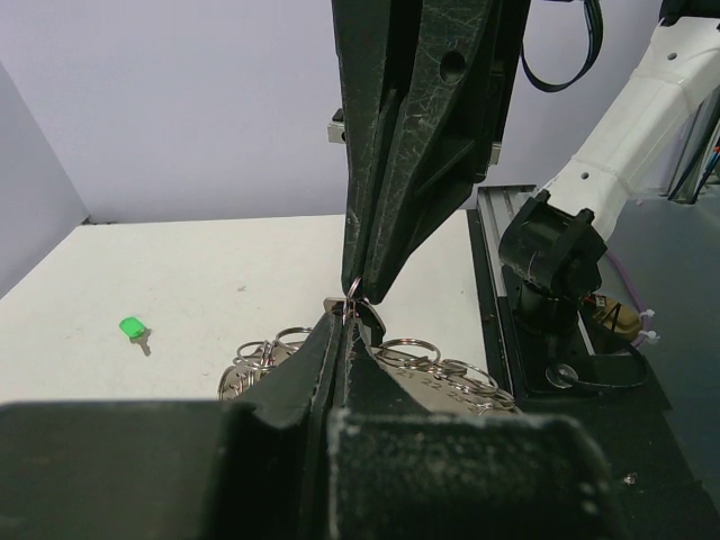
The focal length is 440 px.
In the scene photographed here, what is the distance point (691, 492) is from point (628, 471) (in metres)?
0.04

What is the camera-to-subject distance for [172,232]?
752mm

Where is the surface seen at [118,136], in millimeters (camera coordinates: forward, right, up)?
(749, -408, 236)

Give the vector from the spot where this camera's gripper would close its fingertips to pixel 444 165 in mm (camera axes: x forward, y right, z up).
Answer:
(13, 37, 57)

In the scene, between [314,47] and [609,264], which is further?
[314,47]

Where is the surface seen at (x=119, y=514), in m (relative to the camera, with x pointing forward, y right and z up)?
(0.029, -0.016, -0.016)

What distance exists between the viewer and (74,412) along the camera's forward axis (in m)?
0.03

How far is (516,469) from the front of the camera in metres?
0.03

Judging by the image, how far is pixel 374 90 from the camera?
0.15 meters

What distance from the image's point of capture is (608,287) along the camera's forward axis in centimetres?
54.4

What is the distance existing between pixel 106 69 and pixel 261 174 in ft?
0.92

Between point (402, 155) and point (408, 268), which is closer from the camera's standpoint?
point (402, 155)

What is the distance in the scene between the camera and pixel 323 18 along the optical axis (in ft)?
1.97

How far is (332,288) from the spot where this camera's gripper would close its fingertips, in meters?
0.45

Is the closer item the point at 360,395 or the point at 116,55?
the point at 360,395

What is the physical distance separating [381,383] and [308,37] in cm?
64.1

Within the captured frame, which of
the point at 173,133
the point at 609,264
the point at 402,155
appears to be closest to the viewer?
the point at 402,155

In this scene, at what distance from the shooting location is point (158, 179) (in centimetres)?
79.4

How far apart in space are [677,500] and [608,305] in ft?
0.74

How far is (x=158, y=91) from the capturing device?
691 millimetres

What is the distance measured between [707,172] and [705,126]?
0.07m

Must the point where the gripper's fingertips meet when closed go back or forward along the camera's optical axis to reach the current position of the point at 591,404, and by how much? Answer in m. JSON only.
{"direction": "forward", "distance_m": 0.272}

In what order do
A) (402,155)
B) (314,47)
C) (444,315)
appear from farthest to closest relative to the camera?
(314,47), (444,315), (402,155)

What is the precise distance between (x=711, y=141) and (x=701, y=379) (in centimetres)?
36.7

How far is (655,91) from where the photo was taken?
0.38 metres

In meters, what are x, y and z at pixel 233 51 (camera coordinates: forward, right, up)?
(0.640, -0.181, 0.326)

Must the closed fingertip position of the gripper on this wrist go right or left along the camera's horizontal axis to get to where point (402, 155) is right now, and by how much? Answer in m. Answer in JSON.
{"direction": "right", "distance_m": 0.020}
